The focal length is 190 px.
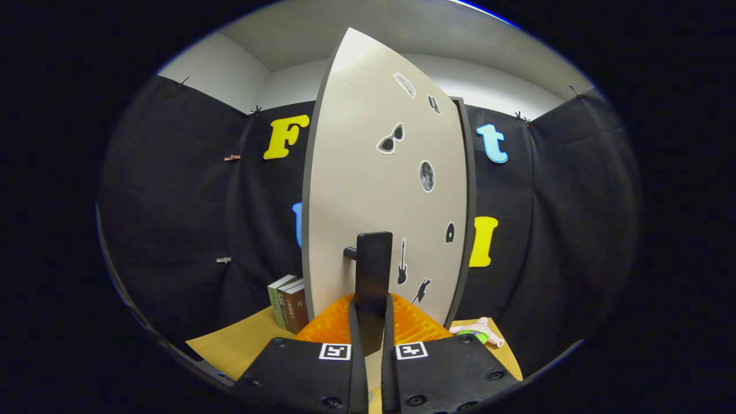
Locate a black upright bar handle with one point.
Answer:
(374,259)

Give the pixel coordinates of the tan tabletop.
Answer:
(236,345)

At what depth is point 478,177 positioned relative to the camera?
2.148ft

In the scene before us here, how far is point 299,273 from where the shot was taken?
701mm

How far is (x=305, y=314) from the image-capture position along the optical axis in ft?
1.601

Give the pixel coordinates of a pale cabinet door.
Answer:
(368, 183)
